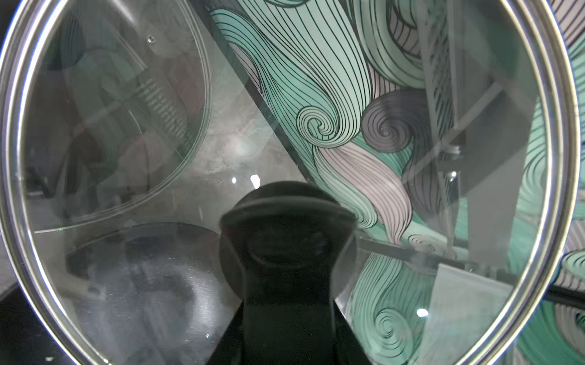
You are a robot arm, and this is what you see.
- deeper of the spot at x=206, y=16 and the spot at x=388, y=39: the spot at x=206, y=16
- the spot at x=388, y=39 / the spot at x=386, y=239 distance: 55.1 cm
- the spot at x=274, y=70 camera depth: 43.2 cm
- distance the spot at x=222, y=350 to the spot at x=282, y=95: 47.4 cm
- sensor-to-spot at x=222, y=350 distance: 6.4 cm
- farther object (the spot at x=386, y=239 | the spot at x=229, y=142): the spot at x=386, y=239
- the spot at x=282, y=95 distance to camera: 47.1 cm
